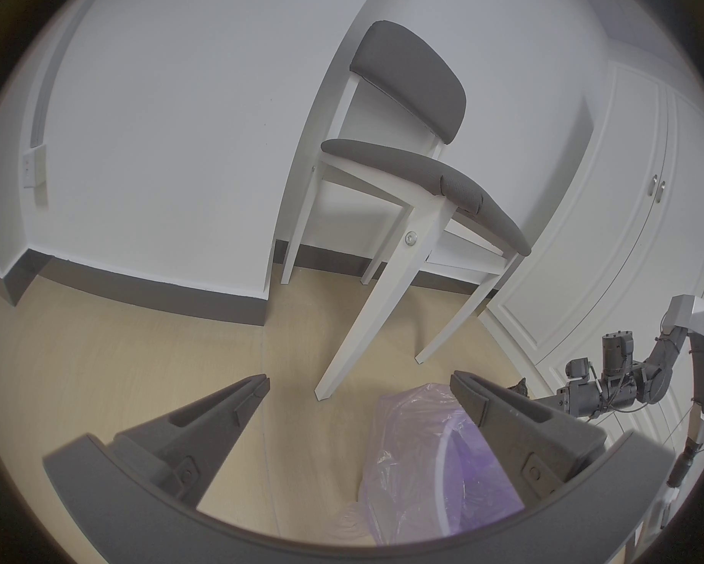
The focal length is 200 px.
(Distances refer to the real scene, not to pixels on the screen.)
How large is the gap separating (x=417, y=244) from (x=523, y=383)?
52.9 centimetres

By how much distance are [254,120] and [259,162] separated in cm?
6.4

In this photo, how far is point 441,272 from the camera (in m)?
0.974

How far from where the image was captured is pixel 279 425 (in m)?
0.306

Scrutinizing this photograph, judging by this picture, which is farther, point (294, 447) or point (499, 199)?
point (499, 199)

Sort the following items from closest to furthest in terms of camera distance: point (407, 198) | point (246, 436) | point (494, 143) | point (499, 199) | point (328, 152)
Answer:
1. point (407, 198)
2. point (246, 436)
3. point (328, 152)
4. point (494, 143)
5. point (499, 199)

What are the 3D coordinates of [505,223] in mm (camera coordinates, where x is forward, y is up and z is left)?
(182, 65, -173)

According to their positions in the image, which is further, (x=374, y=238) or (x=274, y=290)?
(x=374, y=238)

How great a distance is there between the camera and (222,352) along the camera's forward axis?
367 mm

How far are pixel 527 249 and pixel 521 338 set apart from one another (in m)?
0.711

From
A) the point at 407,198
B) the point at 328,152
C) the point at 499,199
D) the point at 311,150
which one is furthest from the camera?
the point at 499,199

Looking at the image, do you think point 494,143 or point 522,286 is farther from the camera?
point 522,286

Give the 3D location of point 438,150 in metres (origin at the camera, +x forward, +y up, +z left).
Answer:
(0.523, 0.420, -0.276)

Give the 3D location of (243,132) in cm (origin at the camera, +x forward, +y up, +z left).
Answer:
(22.3, 21.8, 16.1)

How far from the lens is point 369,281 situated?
0.797 metres

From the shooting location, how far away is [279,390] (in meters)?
0.362

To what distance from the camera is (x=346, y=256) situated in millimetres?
750

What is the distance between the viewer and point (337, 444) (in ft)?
1.034

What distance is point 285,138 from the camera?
24.9 cm

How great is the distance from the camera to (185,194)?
0.246 metres

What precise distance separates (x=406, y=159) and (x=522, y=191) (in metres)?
1.053

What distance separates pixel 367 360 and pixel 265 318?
29.1 centimetres

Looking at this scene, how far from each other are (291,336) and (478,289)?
47.6cm
